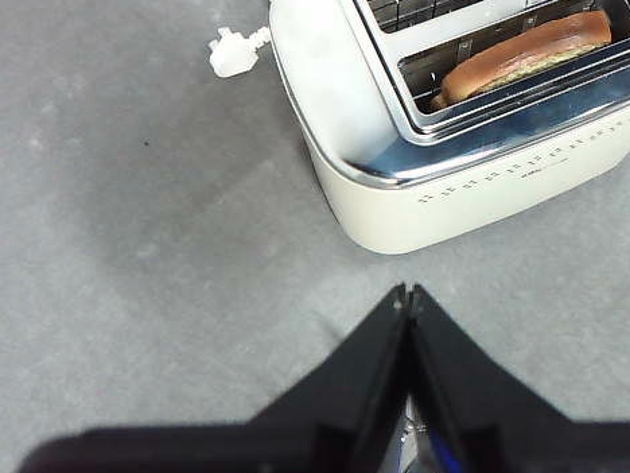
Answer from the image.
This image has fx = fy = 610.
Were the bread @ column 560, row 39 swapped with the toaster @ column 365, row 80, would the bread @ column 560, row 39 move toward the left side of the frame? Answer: yes
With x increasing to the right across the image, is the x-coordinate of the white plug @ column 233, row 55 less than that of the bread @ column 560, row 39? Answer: yes
